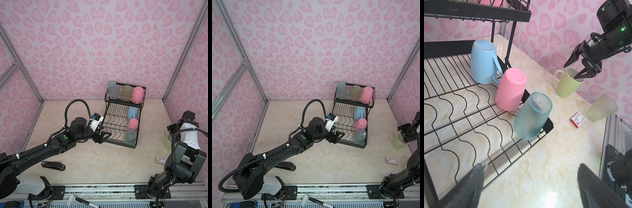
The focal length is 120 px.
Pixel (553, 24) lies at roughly 22 inches from the camera.
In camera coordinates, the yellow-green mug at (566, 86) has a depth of 19 inches.
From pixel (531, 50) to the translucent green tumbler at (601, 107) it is 19 inches.
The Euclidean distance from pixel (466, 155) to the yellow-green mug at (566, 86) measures 16 inches.
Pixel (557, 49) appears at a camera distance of 24 inches.
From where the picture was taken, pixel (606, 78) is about 21 inches away.
